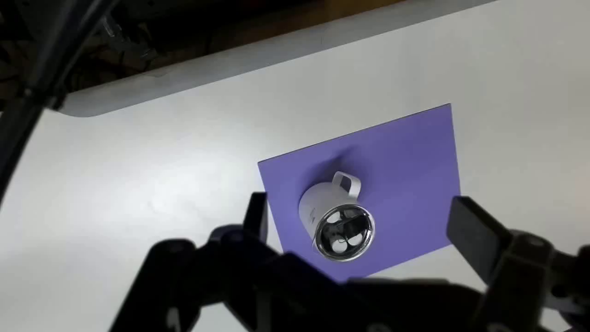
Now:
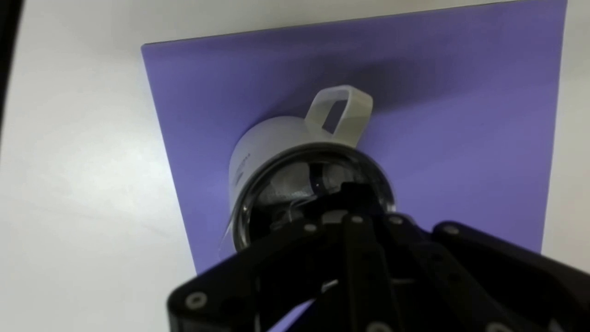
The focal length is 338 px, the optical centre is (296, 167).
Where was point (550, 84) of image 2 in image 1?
[451, 144]
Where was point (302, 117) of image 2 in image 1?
[330, 181]
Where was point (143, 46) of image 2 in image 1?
[257, 162]
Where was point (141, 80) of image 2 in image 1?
[257, 177]
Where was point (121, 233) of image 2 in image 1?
hidden
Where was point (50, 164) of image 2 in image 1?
[220, 219]
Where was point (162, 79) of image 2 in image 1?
[266, 175]
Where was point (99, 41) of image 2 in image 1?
[240, 164]
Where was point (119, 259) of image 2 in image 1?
hidden
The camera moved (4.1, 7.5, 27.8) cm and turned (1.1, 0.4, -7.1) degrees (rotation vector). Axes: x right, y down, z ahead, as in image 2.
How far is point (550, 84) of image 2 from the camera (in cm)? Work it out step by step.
In image 1: (451, 144)
Lens distortion: small
Corrected for the turn = (451, 144) rotated by (-1.1, -0.4, 7.1) degrees = (449, 170)
Parallax in x = 449 − 550 = -101 px
Pixels from centre = 449 − 296 = 153 px
Depth = (focal length × move right − pixels from centre × move ahead) / parallax = (338 × 4.1 − 153 × 27.8) / (-101) = (1385.8 − 4253.4) / (-101) = -2867.6 / (-101) = 28.4 cm
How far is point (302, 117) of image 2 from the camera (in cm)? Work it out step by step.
In image 1: (330, 181)
Lens distortion: small
Corrected for the turn = (330, 181) rotated by (-1.1, -0.4, 7.1) degrees = (325, 191)
Parallax in y = 191 − 117 = 74 px
Pixels from centre = 191 − 167 = 24 px
Depth = (focal length × move down − pixels from centre × move ahead) / parallax = (338 × 7.5 − 24 × 27.8) / 74 = (2535 − 667.2) / 74 = 1867.8 / 74 = 25.2 cm
